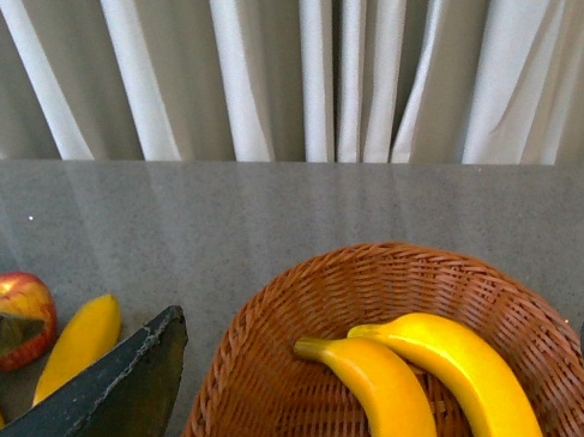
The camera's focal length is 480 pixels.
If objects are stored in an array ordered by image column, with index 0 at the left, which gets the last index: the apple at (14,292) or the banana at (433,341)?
the banana

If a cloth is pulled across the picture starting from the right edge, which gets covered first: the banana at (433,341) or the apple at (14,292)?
the banana

